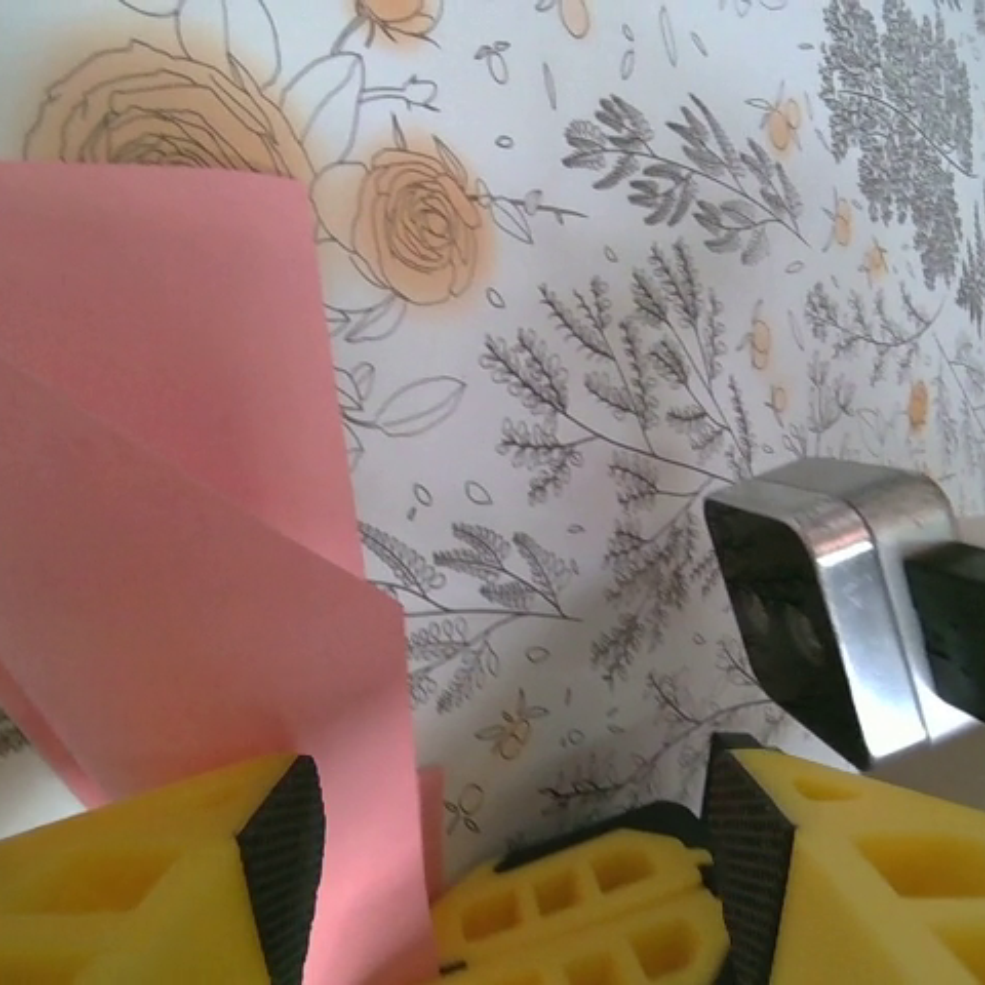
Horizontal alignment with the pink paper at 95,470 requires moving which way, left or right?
left
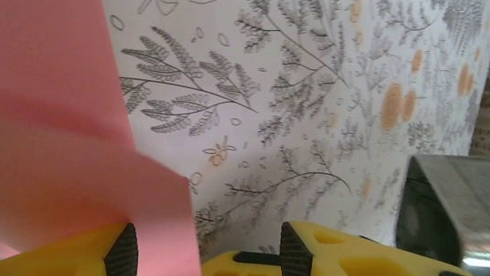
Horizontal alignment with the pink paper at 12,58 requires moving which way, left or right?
left
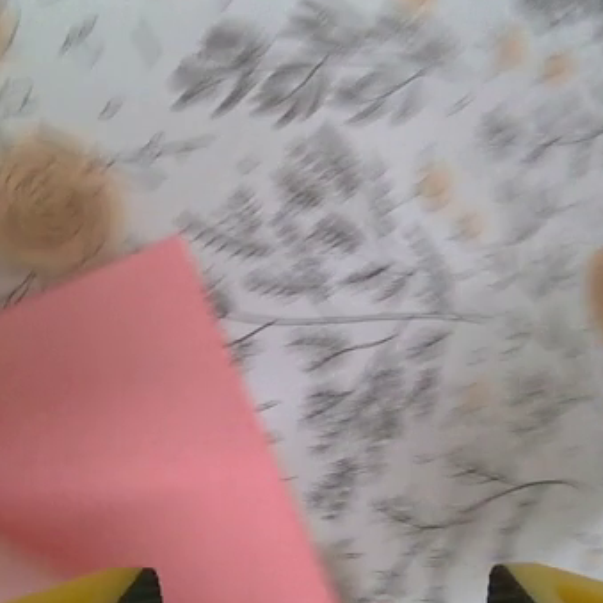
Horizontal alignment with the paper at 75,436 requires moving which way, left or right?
left
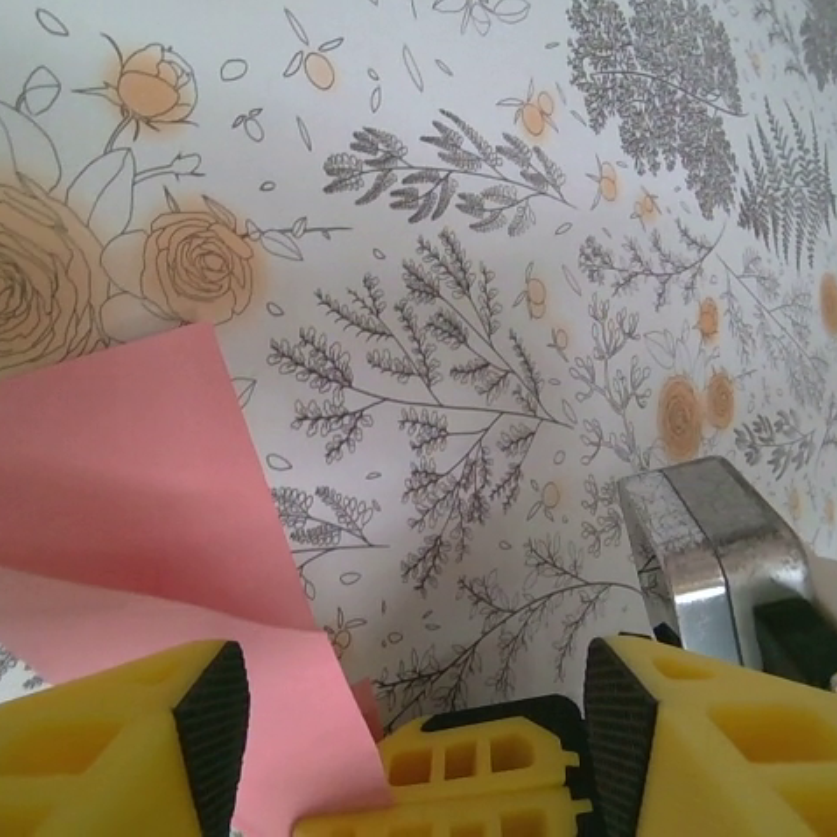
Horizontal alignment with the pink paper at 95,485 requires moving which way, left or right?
left
